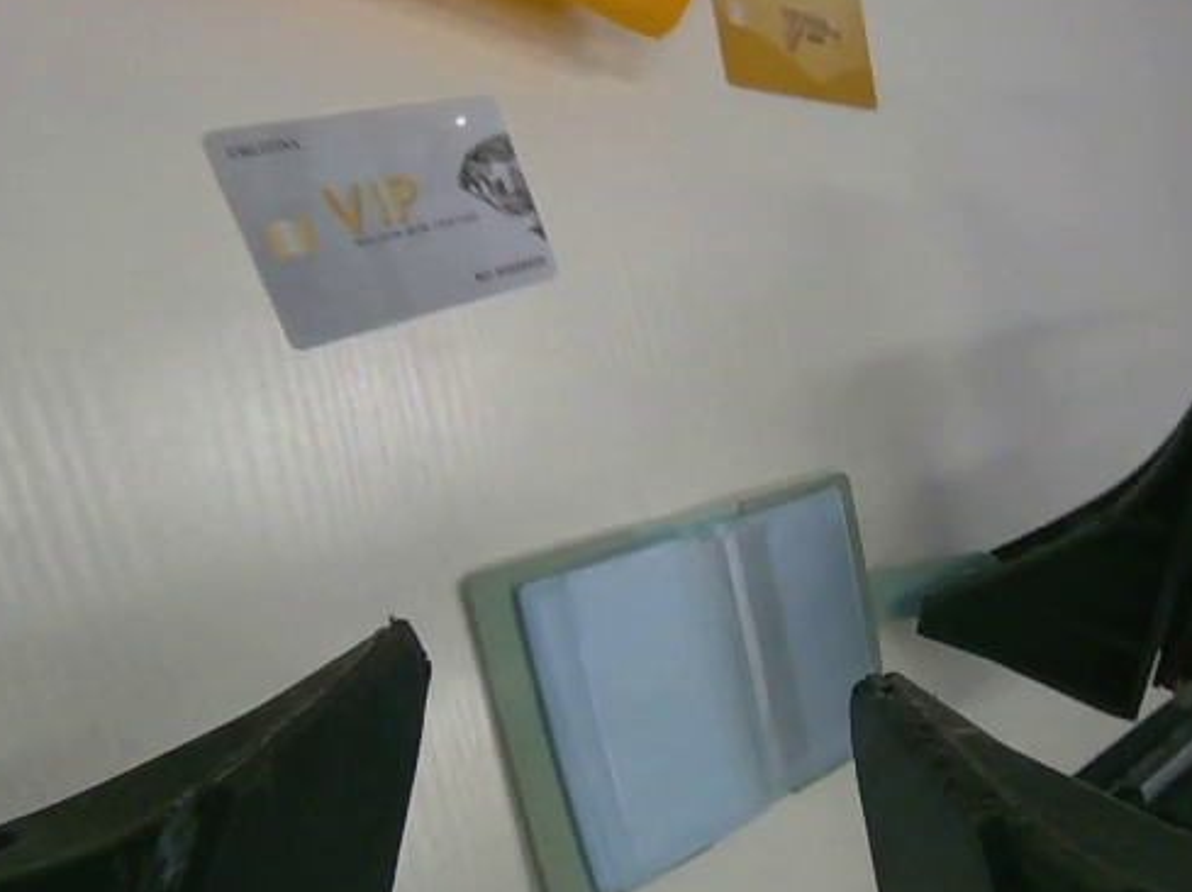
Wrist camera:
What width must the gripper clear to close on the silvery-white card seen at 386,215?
5.4 centimeters.
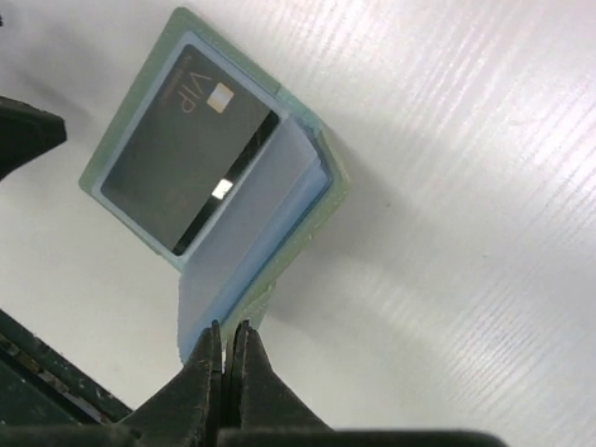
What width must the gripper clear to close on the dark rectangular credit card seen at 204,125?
5.6 centimeters.
